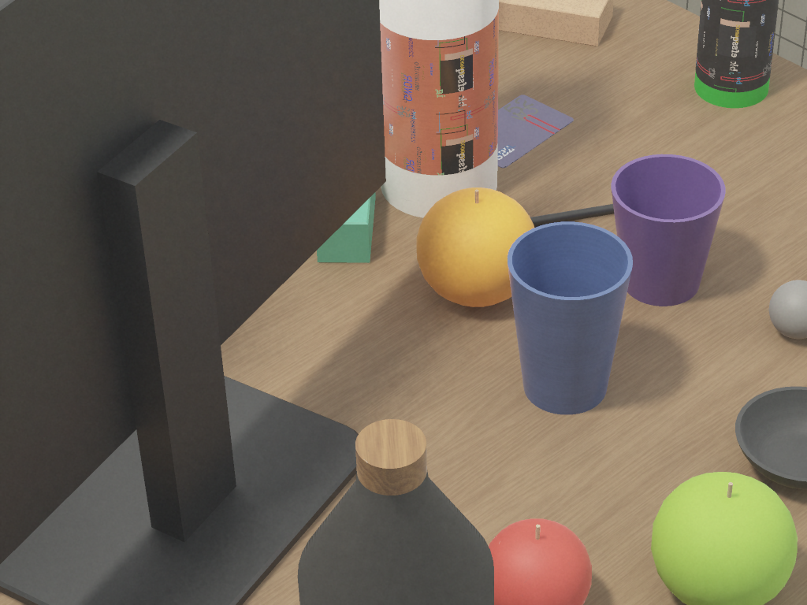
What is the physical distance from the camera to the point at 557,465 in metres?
1.265

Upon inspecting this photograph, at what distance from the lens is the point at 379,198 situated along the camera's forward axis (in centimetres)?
148.5

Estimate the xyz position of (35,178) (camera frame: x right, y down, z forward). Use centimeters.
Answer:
(-18.5, -6.3, 100.2)

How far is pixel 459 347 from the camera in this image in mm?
1354

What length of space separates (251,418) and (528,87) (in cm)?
43.9

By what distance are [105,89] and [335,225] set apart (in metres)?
0.301

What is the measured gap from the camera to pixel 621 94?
1582 mm

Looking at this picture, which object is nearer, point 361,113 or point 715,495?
point 715,495

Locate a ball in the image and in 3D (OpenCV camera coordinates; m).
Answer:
(790, 309), at (0.258, 0.004, 1.327)

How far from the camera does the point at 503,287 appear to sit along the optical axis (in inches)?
53.10

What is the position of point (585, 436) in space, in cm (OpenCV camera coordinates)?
(11.7, 8.6, 128.4)

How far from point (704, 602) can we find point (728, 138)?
1.654ft

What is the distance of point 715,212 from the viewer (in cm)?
133.1

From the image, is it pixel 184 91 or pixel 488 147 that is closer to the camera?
pixel 184 91

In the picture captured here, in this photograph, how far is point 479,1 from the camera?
135.7 cm

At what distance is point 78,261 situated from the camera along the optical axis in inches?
41.67

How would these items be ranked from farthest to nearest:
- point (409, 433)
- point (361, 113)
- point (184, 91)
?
point (361, 113) > point (184, 91) > point (409, 433)

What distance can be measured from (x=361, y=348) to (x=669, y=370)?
20.9cm
